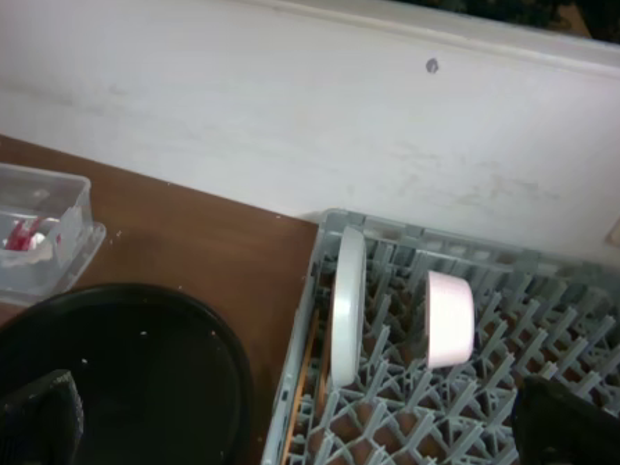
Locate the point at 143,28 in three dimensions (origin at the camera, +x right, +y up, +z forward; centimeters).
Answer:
(-27.2, 33.3, 71.9)

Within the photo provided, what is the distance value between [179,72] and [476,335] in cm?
63.6

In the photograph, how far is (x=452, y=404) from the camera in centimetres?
58.2

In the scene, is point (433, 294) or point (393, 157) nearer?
point (433, 294)

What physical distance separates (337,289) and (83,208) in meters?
0.461

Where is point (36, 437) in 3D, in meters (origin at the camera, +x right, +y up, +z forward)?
(-0.049, -0.037, 0.078)

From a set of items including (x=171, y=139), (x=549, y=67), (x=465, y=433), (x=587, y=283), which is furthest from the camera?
(x=171, y=139)

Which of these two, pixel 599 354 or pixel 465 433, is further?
pixel 599 354

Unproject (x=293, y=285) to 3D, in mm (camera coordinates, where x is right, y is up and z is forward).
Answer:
(-28, -87, 741)

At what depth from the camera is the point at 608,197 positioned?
68.9cm

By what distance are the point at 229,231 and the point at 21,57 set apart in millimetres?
515

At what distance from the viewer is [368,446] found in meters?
0.537

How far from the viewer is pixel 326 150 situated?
768 mm

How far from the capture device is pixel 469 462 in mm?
534

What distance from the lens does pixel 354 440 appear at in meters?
0.535

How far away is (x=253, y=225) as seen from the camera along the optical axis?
84.1 centimetres

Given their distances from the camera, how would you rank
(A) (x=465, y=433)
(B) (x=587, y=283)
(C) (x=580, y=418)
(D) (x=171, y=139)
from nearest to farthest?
(C) (x=580, y=418) < (A) (x=465, y=433) < (B) (x=587, y=283) < (D) (x=171, y=139)

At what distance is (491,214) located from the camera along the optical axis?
758 mm

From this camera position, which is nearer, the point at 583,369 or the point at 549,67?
the point at 549,67

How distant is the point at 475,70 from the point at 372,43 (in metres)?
0.147

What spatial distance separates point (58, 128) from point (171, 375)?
0.613 m

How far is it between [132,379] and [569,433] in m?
0.581

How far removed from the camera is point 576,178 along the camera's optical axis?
2.246 ft
